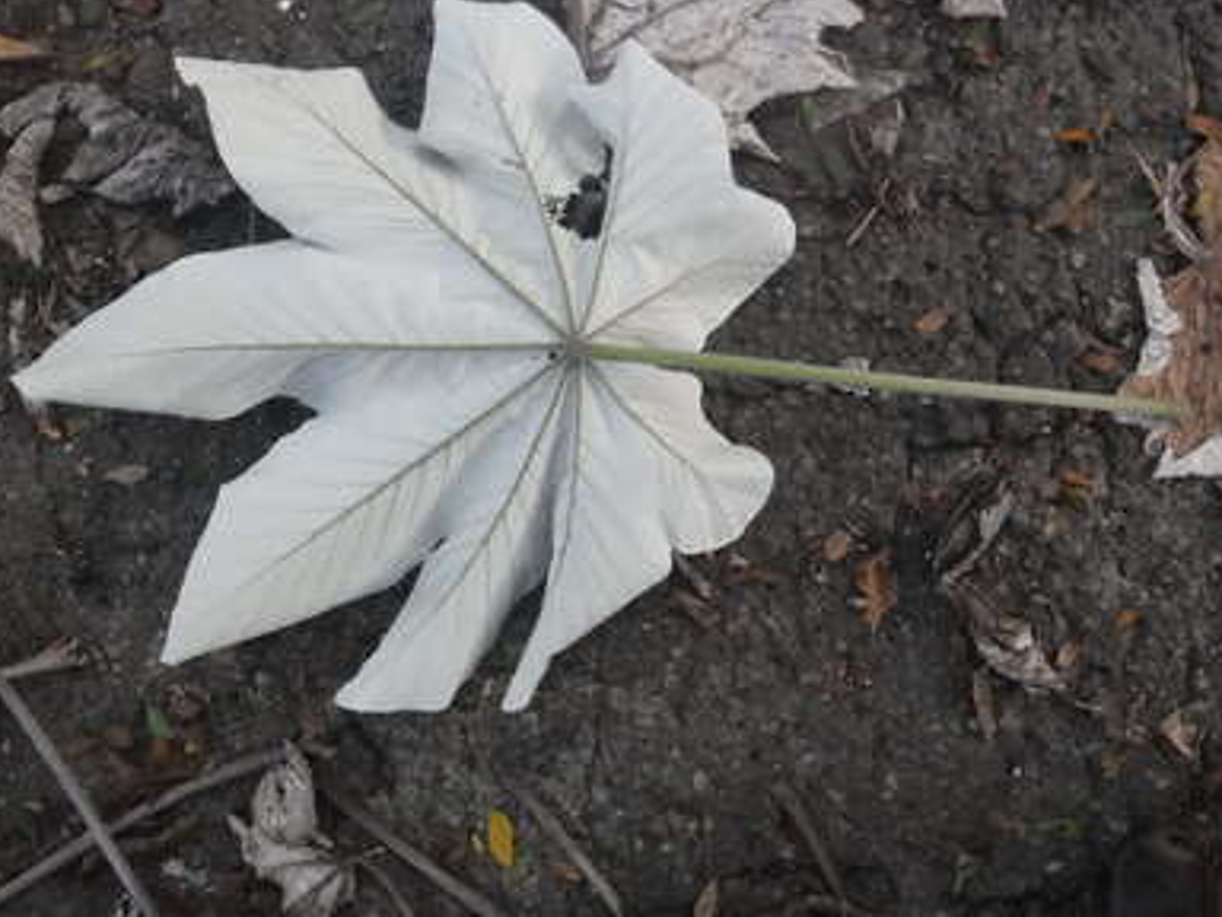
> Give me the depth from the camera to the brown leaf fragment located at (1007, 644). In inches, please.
about 33.1 inches
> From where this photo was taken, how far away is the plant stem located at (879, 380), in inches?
about 29.7 inches
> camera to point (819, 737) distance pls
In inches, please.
about 33.2 inches
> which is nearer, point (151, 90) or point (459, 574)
point (459, 574)
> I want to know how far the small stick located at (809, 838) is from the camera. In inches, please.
about 33.0 inches
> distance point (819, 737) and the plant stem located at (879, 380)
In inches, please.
about 7.1 inches
